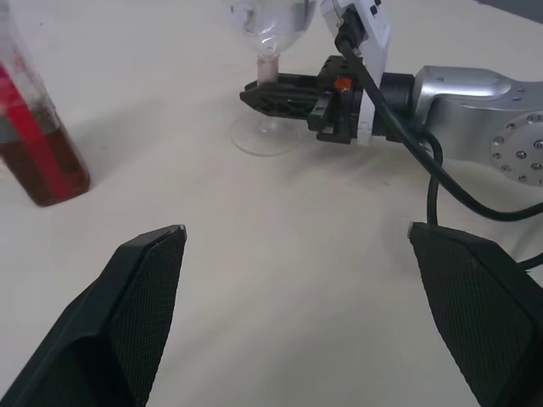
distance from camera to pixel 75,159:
237 mm
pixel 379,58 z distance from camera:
208 mm
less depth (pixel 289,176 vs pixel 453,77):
pixel 453,77
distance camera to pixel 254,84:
276 mm
